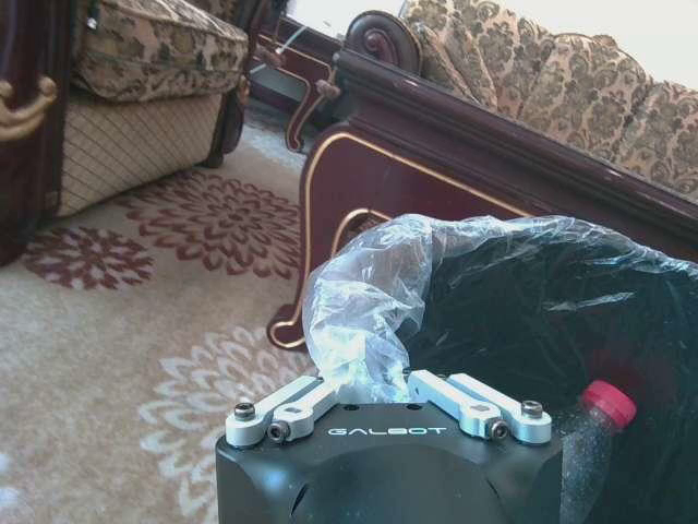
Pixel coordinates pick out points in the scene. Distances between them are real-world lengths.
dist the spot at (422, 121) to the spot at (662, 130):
2132 mm
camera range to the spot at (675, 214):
568 mm
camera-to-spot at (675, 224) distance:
580 mm
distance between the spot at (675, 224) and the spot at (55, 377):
867 mm
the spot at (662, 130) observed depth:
2090 mm
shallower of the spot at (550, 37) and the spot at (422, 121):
the spot at (422, 121)
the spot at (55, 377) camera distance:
575 mm
